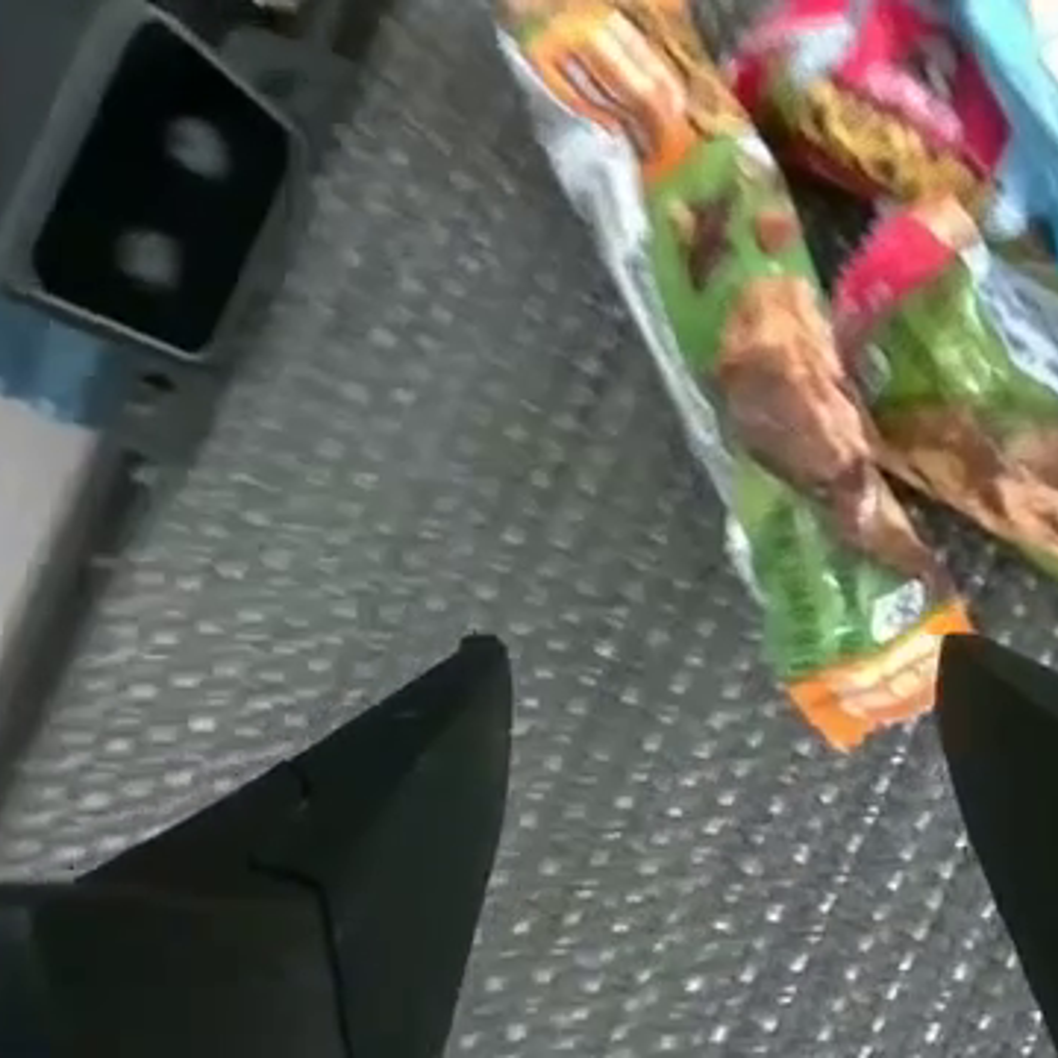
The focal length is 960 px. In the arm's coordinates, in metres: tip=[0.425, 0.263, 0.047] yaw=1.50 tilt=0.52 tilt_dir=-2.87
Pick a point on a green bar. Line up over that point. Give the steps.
Green bar: at (874, 683)
Going straight down, the gripper lands at: (760, 678)
Error right in the image ≈ 0.015 m
Error up in the image ≈ -0.001 m
Image right, in the arm's axes = (cos(yaw), sin(yaw)) = (cos(1.50), sin(1.50)) = (0.071, 0.997)
Image up, in the arm's axes = (-sin(yaw), cos(yaw)) = (-0.997, 0.071)
Move = error right × image right + error up × image up = 0.015 × (0.071, 0.997) + (-0.001) × (-0.997, 0.071) = (0.002, 0.015) m
New position = tip + move = (0.425, 0.263) + (0.002, 0.015) = (0.427, 0.278) m
Length of the move = √(0.002² + 0.015²) = 0.015 m
Lined up before moving (within 0.02 m)? 0.015 < 0.02, so yes
